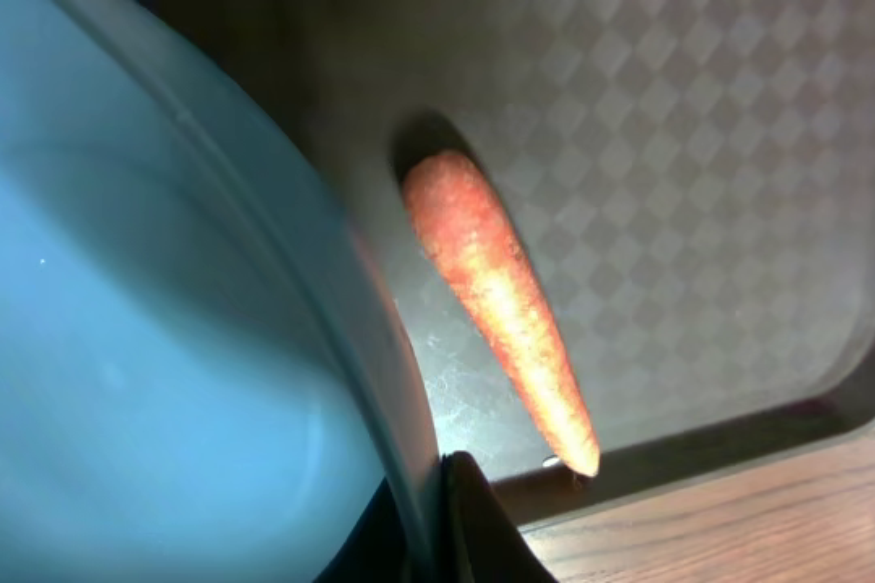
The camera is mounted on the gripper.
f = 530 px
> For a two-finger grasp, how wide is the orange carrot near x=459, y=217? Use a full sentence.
The width across the orange carrot near x=459, y=217 works out to 2.4 centimeters.
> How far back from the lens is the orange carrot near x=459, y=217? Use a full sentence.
By my estimate, the orange carrot near x=459, y=217 is 15.7 centimeters from the camera.
